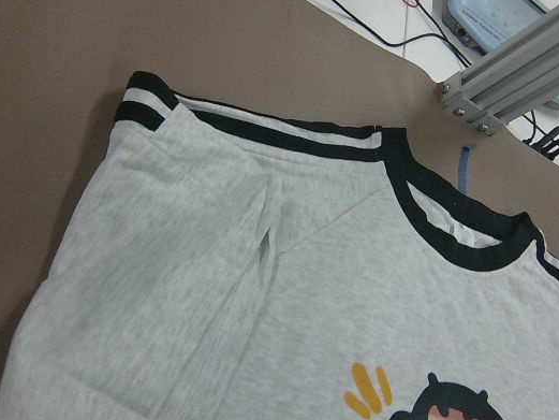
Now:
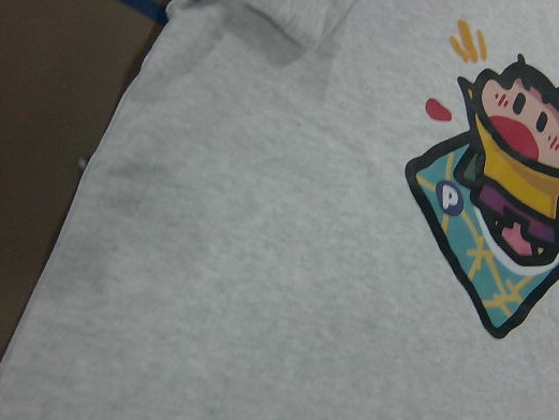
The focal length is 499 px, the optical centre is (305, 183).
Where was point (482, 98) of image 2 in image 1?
out of view
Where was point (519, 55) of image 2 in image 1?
[430, 374]
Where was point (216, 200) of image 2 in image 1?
out of view
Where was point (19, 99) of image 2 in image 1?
out of view
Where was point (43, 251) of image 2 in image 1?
out of view
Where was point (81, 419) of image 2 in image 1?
out of view
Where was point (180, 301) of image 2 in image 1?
out of view
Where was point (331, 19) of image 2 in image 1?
out of view
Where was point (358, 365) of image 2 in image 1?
out of view
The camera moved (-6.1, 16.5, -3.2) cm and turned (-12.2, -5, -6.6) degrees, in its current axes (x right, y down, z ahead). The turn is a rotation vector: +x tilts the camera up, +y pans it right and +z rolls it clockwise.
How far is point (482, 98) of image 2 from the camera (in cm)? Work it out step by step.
Match in image 1: out of view, so can't triangulate
Estimated depth ≈ 35.5 cm
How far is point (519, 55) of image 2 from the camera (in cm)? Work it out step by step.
Match in image 1: (430, 374)
Lens distortion: small
Corrected for the turn = (430, 374) rotated by (12.2, 5, 6.6) degrees = (452, 278)
Disparity in y = 278 − 55 = 223 px
Pixels from centre = 278 − 183 = 95 px
Depth = (focal length × move down − pixels from centre × move ahead) / disparity = (499 × 16.5 − 95 × (-3.2)) / 223 = (8233.5 − (-304)) / 223 = 8537.5 / 223 = 38.3 cm
